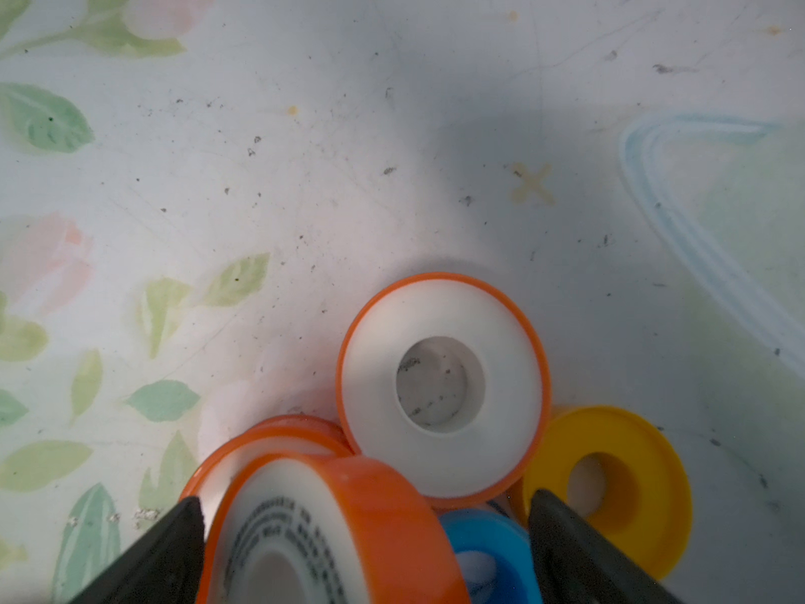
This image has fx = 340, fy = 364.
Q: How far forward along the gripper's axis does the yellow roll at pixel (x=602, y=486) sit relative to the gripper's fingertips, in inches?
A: Around 1.2 inches.
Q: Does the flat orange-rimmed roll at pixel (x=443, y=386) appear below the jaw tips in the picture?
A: No.
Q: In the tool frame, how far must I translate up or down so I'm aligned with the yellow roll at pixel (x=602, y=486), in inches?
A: Down: 1.2 inches.
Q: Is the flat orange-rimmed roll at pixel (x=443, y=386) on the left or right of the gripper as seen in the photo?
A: Right.
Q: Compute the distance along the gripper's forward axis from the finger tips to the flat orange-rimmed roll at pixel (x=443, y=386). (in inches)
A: Around 2.1 inches.
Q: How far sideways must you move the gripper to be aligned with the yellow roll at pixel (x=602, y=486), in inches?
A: Right: 3.8 inches.
